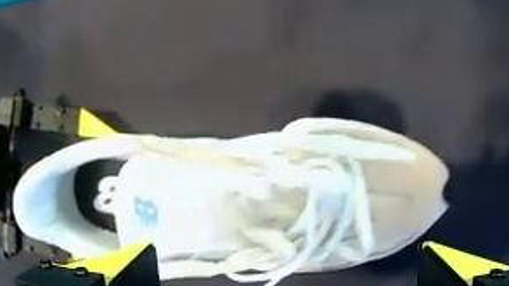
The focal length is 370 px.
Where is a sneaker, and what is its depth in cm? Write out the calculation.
Location: (234, 200)
Endpoints: (226, 138), (238, 282)
Apparent size = √((238 - 226)² + (282 - 138)²) = 144 px
True size ≈ 7.9 cm
Distance = focal length × true size / apparent size = 370 × 7.9 / 144 = 20.3 cm
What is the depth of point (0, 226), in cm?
21.1
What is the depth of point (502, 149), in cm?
27.1
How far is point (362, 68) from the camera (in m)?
0.280
